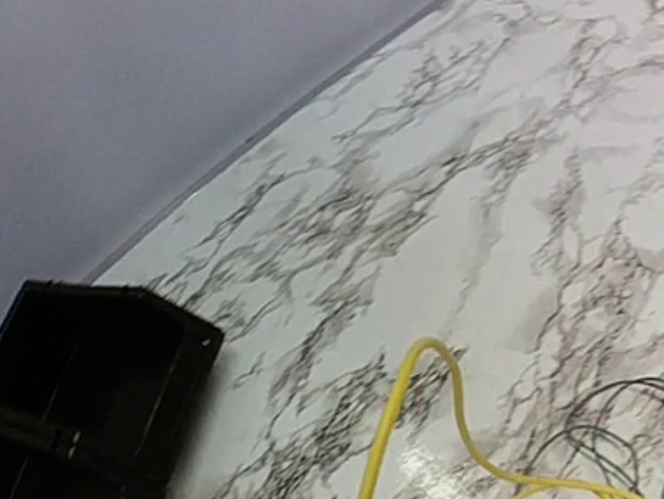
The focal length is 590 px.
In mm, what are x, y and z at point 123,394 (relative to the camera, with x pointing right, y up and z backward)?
(-167, -116, -445)

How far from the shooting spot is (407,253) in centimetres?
44.4

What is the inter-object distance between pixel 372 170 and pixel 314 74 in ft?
0.607

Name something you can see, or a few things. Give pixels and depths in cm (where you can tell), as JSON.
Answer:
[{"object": "black compartment bin", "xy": [58, 442], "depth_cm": 33.6}, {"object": "yellow cable", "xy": [389, 408]}]

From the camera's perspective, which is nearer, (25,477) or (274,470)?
(274,470)

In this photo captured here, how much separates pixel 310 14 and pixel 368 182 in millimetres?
222

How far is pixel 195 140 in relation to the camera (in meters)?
0.586

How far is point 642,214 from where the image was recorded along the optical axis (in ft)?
1.293

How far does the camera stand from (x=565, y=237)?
40.5cm

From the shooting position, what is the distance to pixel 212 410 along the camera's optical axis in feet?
1.352

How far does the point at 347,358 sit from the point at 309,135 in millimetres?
256

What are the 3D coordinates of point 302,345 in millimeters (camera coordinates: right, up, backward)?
(-21, -69, -422)

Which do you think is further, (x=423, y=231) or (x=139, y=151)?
(x=139, y=151)

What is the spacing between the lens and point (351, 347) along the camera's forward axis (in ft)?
1.341

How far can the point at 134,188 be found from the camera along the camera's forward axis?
56.6 cm

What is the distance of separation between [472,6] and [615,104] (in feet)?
0.796

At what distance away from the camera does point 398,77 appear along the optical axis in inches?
23.20

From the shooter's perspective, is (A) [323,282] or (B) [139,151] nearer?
(A) [323,282]
